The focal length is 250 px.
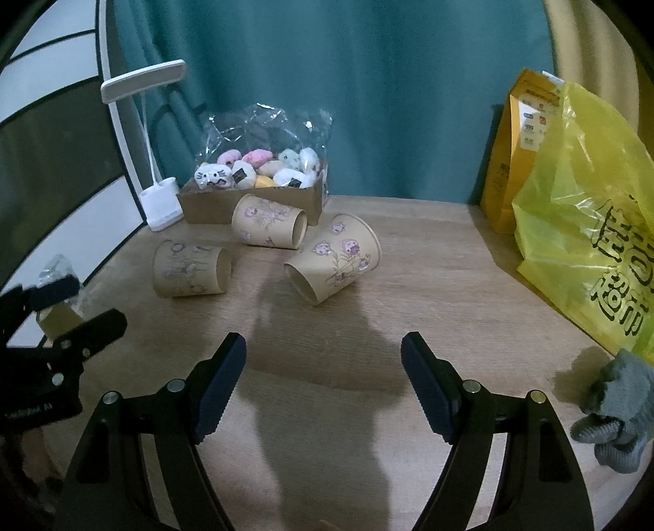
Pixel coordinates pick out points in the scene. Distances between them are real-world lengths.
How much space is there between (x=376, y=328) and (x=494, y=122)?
1.129 feet

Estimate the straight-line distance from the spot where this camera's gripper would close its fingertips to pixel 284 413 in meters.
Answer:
0.092

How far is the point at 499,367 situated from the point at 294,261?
0.214m

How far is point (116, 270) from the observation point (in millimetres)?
342

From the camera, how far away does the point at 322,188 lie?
38.1 centimetres

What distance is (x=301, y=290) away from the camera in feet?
0.865

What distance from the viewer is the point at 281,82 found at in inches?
12.95

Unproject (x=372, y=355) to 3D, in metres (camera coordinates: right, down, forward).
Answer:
(0.042, 0.075, 0.204)

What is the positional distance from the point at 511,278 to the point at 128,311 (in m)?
0.498

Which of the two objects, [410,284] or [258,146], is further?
[258,146]

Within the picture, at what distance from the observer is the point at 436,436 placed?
0.463ft

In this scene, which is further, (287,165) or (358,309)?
(287,165)

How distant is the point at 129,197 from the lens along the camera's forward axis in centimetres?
40.2

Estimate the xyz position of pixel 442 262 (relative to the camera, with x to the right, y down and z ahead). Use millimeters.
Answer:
(146, -8, 284)

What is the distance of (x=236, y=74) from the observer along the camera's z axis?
31.9 cm

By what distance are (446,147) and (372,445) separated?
40.4 centimetres

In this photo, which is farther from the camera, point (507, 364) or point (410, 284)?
point (410, 284)

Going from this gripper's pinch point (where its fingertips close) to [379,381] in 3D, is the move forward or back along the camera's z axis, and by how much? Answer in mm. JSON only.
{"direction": "forward", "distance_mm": 55}

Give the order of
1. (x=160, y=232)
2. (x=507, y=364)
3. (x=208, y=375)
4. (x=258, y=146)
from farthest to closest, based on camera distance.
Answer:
(x=160, y=232)
(x=258, y=146)
(x=507, y=364)
(x=208, y=375)

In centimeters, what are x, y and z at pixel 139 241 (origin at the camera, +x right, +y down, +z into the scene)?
(-37.0, -5.5, 40.5)

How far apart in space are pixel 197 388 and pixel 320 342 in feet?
0.512

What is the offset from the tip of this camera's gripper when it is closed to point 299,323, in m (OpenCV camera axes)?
(-0.025, 0.017, 0.109)

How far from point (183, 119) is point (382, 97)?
0.360 meters

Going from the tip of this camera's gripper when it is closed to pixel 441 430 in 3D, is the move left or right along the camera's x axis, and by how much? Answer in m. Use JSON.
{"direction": "right", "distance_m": 0.038}

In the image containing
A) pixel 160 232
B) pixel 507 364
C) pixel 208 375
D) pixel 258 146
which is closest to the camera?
pixel 208 375

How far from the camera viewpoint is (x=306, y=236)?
352 mm

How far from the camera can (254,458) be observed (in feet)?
0.463
